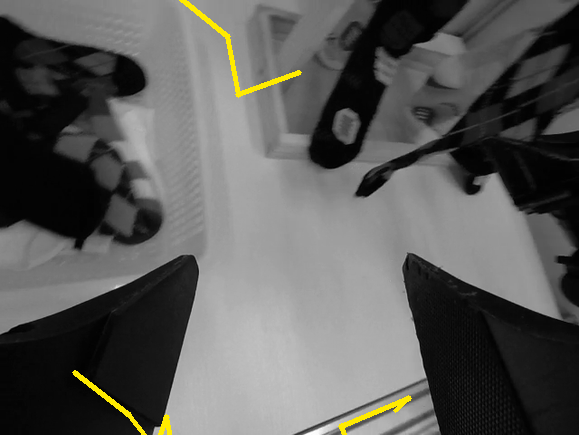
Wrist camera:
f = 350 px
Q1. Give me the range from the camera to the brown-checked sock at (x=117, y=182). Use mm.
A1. Maybe 393 mm.

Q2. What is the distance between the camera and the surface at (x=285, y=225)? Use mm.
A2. Estimated at 508 mm.

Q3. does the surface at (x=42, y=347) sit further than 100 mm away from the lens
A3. No

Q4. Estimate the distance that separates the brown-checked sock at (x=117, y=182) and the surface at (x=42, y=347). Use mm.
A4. I'd say 370 mm.

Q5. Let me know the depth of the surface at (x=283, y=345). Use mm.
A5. It's roughly 457 mm from the lens.

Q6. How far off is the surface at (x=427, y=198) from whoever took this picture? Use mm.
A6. Approximately 656 mm.

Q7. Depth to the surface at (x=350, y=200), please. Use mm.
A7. Roughly 574 mm.

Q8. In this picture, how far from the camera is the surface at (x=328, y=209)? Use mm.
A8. Somewhere near 550 mm.

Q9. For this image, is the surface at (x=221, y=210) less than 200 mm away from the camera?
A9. No

